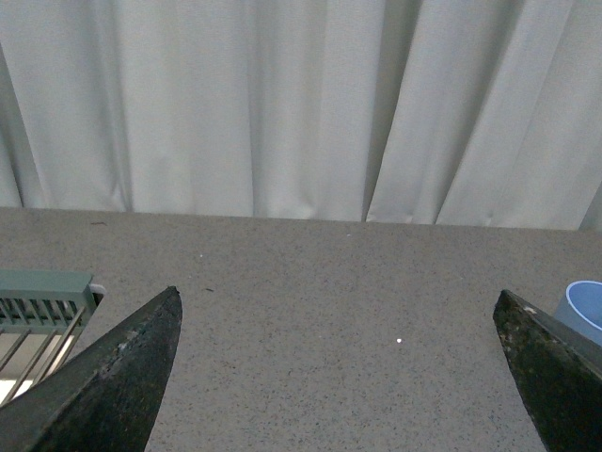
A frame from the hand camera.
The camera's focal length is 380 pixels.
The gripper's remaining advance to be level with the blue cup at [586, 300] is 22.7 centimeters.
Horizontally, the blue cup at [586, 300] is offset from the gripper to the right.
